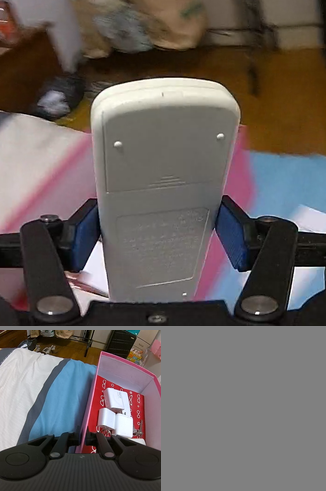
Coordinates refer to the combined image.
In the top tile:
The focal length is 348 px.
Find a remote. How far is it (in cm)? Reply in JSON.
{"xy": [161, 168], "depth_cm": 10.7}
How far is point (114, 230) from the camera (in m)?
0.119
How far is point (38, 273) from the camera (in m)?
0.067
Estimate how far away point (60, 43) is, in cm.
175.8
